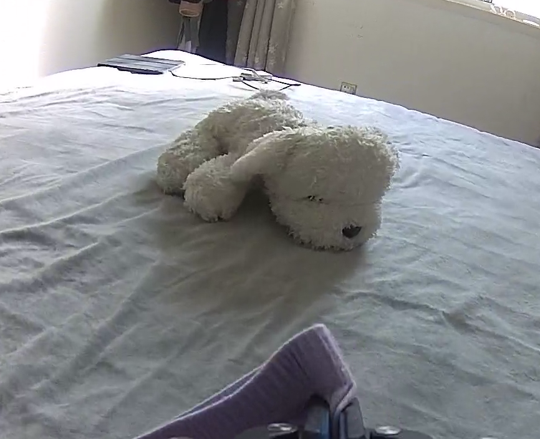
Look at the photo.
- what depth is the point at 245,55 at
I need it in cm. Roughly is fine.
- Roughly 242 centimeters.
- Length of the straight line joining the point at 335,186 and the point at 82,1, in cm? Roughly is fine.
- Roughly 199 centimeters.
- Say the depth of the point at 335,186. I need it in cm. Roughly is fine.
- Roughly 43 centimeters.
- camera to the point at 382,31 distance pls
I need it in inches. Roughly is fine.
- Roughly 88 inches.
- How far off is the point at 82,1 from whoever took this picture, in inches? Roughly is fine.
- Roughly 74 inches.
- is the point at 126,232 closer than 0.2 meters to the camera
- No.
